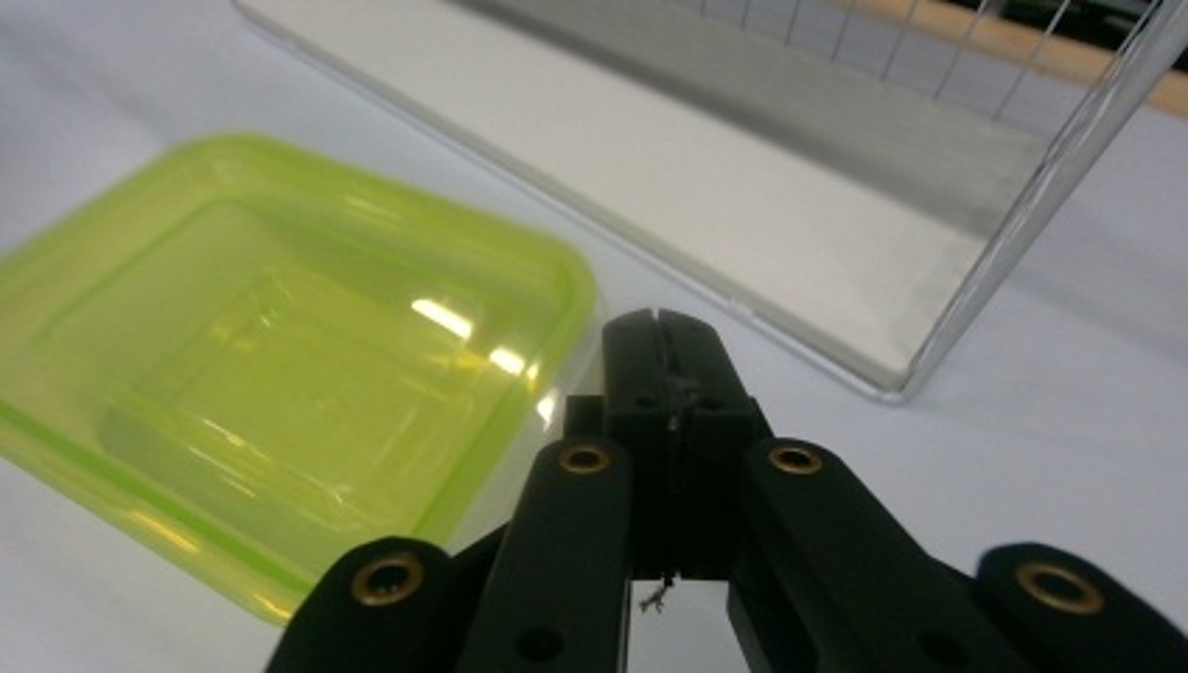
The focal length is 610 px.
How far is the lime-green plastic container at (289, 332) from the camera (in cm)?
21.0
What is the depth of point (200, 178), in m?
0.25
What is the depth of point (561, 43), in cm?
30.6
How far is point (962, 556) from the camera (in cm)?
16.5
